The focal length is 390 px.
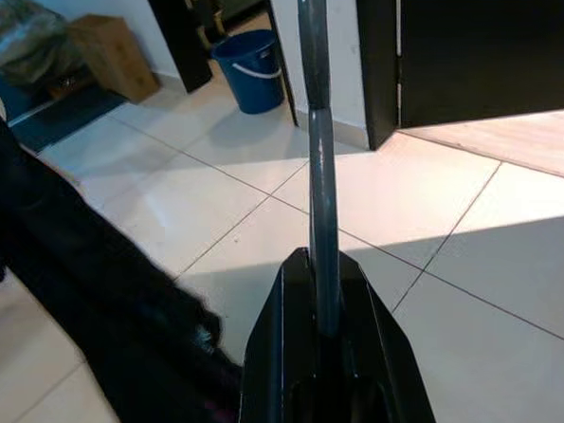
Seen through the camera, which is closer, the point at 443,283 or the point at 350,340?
the point at 350,340

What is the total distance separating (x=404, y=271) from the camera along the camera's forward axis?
36.11 inches

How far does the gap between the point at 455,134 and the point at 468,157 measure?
0.405ft

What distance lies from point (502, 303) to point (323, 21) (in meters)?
0.898

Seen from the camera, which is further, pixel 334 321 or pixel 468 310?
pixel 468 310

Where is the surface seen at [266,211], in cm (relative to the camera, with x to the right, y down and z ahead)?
(-4.7, -0.2, 121.7)

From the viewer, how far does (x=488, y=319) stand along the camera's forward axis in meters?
0.797

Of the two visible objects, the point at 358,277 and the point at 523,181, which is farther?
the point at 523,181

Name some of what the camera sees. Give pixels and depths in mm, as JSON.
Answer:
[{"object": "rod", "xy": [317, 165], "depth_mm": 76}]

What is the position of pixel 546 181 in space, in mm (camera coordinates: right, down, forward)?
(694, -79, 993)

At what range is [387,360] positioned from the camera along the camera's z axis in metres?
0.068

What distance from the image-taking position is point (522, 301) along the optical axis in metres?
0.804

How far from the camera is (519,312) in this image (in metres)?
0.790

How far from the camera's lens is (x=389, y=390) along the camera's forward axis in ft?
0.214

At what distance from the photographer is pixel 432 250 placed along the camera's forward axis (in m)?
0.935

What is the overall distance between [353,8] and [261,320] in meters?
1.103

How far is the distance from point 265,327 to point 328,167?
3.3cm

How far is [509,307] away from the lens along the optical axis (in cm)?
80.1
